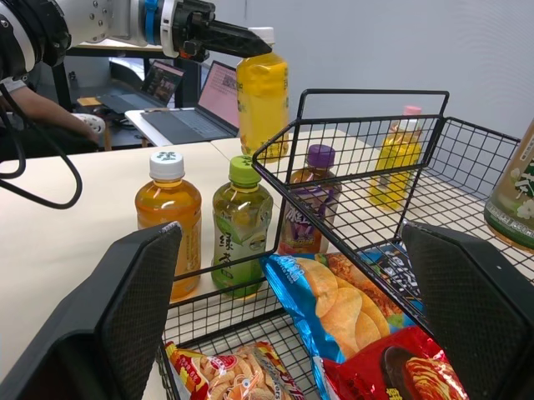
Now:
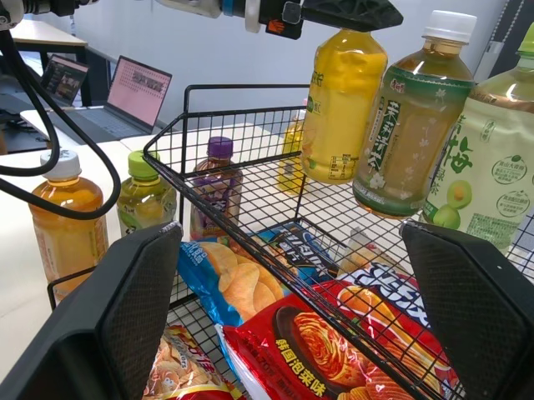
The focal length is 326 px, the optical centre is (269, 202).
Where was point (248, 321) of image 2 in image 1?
[351, 358]
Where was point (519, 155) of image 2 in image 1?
out of view
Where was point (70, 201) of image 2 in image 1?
[171, 202]
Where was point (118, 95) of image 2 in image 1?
[208, 98]
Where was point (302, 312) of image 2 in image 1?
[414, 357]
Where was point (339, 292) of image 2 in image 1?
hidden
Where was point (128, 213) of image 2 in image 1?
[224, 220]
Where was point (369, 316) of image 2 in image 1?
hidden
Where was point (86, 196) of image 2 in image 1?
[185, 198]
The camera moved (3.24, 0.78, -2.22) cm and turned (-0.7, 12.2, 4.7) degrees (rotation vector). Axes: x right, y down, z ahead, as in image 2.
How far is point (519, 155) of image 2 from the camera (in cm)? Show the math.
In image 1: out of view, so can't triangulate
Depth by eye ~ 18.4 cm
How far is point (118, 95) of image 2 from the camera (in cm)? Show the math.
In image 1: (208, 98)
Lens distortion: small
With the camera's turn undone = (208, 98) rotated by (0.7, -12.2, -4.7) degrees = (122, 95)
Parallax in x = 122 - 118 = 4 px, too small to triangulate
Depth by eye ~ 120.7 cm
